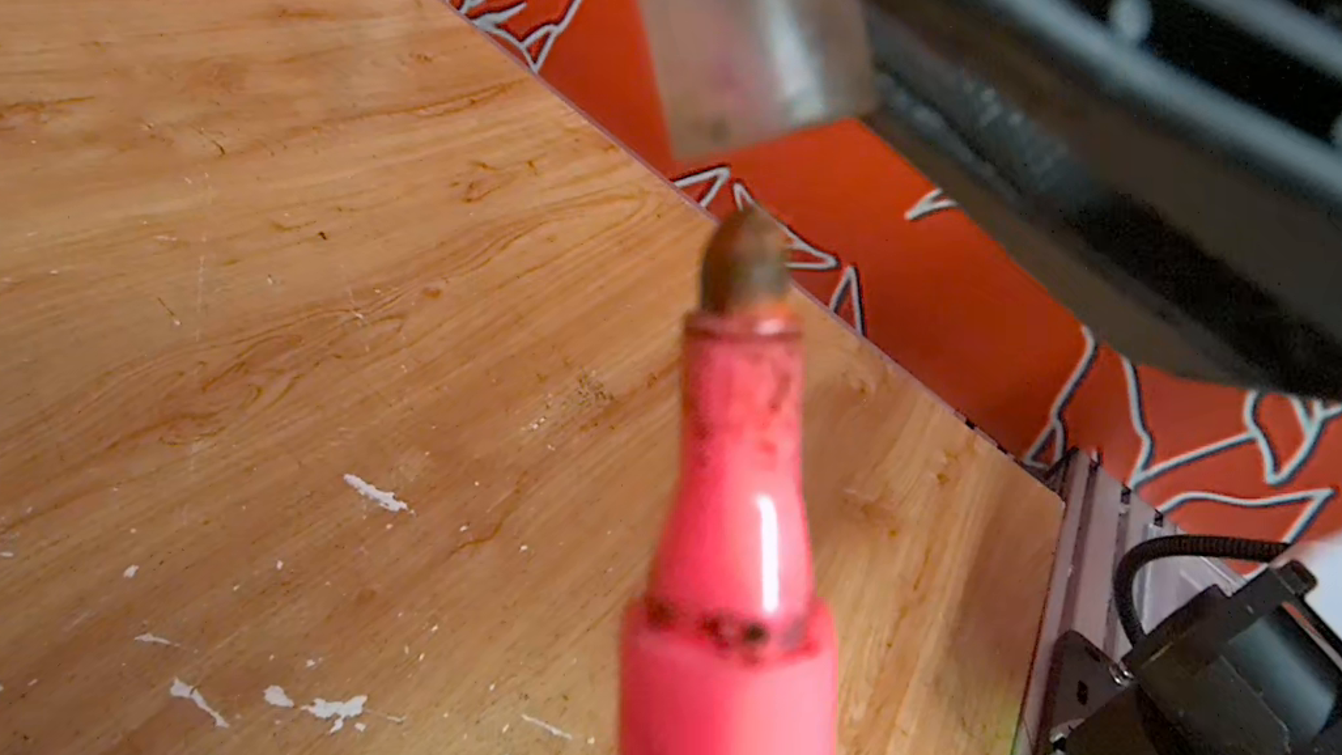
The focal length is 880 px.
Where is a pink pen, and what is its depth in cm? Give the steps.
Position in the image: (727, 647)
Edges: (621, 681), (836, 689)
Size in pixels = sqrt((836 - 621)**2 + (689 - 681)**2) = 215 px
Actual size ~ 1.4 cm
Distance = focal length * actual size / size in pixels = 880 * 1.4 / 215 = 5.7 cm
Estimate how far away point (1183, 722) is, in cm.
36.2
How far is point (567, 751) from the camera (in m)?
0.330
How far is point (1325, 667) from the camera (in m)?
0.335
